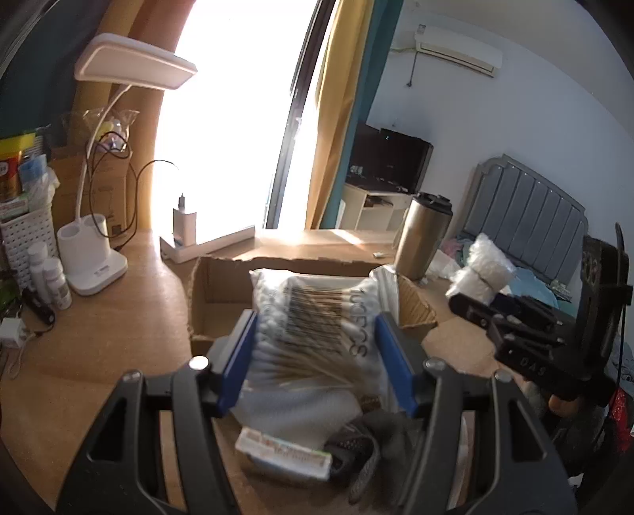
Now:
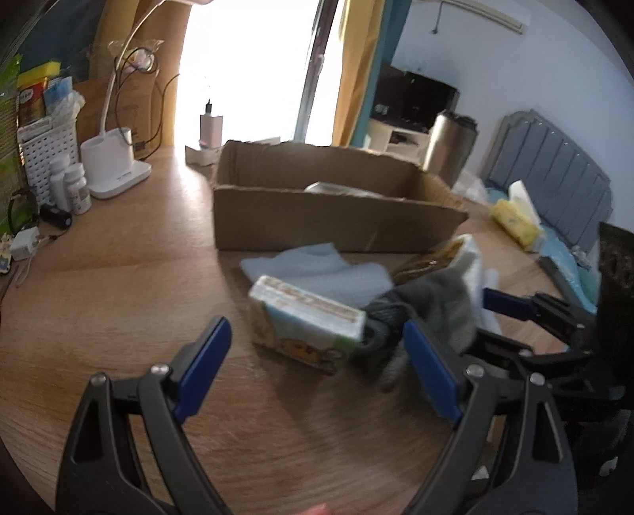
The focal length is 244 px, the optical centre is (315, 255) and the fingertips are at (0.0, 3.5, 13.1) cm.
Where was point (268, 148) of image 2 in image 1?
[241, 264]
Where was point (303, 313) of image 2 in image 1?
[281, 461]
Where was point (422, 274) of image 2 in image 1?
[387, 403]
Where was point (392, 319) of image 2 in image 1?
[358, 447]
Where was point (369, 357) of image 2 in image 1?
[338, 477]
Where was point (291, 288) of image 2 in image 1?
[270, 439]
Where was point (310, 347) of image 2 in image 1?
[288, 479]
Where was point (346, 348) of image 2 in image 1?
[318, 481]
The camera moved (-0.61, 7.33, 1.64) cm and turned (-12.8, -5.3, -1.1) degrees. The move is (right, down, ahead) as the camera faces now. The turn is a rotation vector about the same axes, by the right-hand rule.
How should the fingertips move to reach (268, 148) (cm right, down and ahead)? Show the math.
Same point in image 1: (241, 264)
Lens distortion: too large to triangulate
Estimated depth ≈ 26.4 cm
Right of the camera ≈ -5.5 cm
Down from the camera ≈ -12.7 cm
Offset = (right, down, depth) - fingertips = (-5.5, -12.7, 26.4) - (0.0, 3.5, 13.1) = (-5.5, -16.2, 13.3) cm
Would closing now pinch that exact spot? no
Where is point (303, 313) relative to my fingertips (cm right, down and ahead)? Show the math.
Same point in image 1: (281, 461)
Lens distortion: too large to triangulate
Estimated depth ≈ 12.5 cm
Right of the camera = (x - centre x) · depth / focal length = (303 - 315) · 12.5 / 244 = -0.6 cm
Down from the camera = (y - centre y) · depth / focal length = (313 - 255) · 12.5 / 244 = 3.0 cm
Offset = (right, down, depth) - fingertips = (-0.6, 3.0, 12.5) - (0.0, 3.5, 13.1) = (-0.6, -0.5, -0.6) cm
Would closing now pinch that exact spot? yes
